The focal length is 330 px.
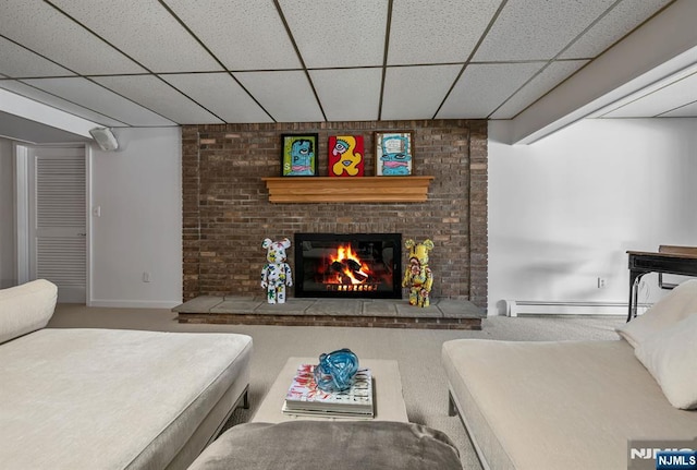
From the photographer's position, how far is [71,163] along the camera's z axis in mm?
4336

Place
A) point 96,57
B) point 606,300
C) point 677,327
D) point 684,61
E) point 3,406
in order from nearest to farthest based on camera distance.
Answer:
point 3,406
point 677,327
point 684,61
point 96,57
point 606,300

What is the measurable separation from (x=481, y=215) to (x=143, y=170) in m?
4.16

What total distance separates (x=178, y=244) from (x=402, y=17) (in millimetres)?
3554

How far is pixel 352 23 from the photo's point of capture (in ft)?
6.57

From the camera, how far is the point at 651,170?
376 cm

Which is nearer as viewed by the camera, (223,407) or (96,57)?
(223,407)

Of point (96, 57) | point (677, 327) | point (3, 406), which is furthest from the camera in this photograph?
point (96, 57)

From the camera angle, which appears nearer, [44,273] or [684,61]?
[684,61]

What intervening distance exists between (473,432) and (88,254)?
478cm

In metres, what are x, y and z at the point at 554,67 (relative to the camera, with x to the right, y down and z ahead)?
(1.59, -1.29, 2.57)

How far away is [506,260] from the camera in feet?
12.8

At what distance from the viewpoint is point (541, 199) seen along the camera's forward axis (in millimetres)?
3861

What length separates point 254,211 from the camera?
410 cm

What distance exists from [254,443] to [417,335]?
2.48 meters

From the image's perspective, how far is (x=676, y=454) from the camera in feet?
2.99

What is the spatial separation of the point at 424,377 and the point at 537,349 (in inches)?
35.6

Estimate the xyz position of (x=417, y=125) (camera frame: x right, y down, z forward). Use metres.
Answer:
(0.81, -1.28, 3.92)

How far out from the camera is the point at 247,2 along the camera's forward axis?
182 centimetres

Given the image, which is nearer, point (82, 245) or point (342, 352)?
point (342, 352)

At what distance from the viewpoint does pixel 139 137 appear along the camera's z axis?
13.6 feet

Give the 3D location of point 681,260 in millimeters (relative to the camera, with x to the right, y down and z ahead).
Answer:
(2755, 207, 2766)

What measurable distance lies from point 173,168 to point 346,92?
8.07 ft
